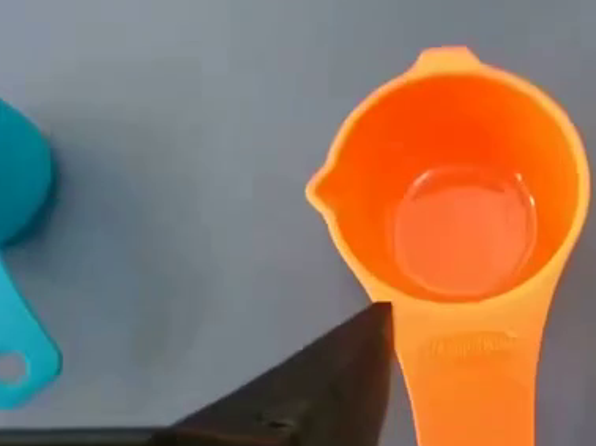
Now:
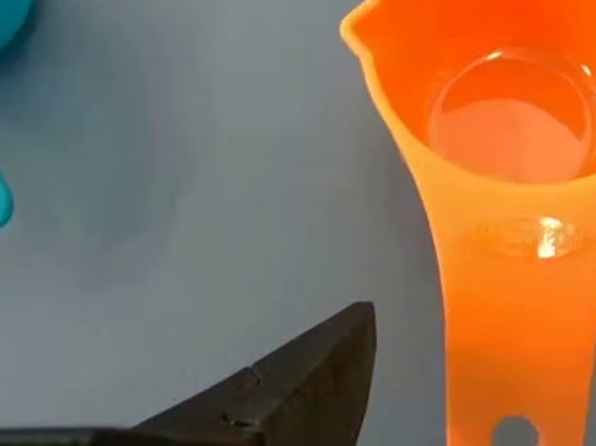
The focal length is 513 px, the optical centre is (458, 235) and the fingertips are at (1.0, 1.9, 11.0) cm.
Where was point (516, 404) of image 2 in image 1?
out of view
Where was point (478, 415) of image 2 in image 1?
out of view
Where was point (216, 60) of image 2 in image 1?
[210, 205]
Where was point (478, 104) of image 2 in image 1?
[430, 226]
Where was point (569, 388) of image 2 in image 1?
out of view
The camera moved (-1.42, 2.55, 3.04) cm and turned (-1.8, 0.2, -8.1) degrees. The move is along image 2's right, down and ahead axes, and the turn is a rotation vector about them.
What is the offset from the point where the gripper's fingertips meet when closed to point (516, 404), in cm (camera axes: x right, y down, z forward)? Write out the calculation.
Match in image 1: out of view, so can't triangulate
Estimated depth ≈ 10.2 cm
Right of the camera = (x - centre x) * depth / focal length = (516 - 458) * 10.2 / 513 = 1.2 cm
Down from the camera = (y - centre y) * depth / focal length = (404 - 235) * 10.2 / 513 = 3.4 cm
Offset = (right, down, depth) - fingertips = (1.2, 3.4, 10.2) - (1.0, 1.9, 11.0) = (0.2, 1.5, -0.8) cm
Between the fingers? maybe
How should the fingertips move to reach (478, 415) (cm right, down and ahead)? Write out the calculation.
Match in image 1: out of view, so can't triangulate
Estimated depth ≈ 10.3 cm
Right of the camera = (x - centre x) * depth / focal length = (478 - 458) * 10.3 / 513 = 0.4 cm
Down from the camera = (y - centre y) * depth / focal length = (415 - 235) * 10.3 / 513 = 3.6 cm
Offset = (right, down, depth) - fingertips = (0.4, 3.6, 10.3) - (1.0, 1.9, 11.0) = (-0.6, 1.7, -0.7) cm
Between the fingers? maybe
